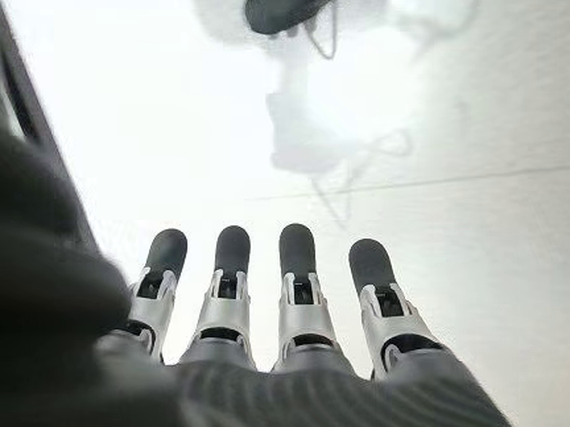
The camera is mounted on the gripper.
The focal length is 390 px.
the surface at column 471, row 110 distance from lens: 55 cm
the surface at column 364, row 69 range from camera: 53 cm
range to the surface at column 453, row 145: 56 cm
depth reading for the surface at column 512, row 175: 57 cm
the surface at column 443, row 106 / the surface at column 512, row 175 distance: 13 cm
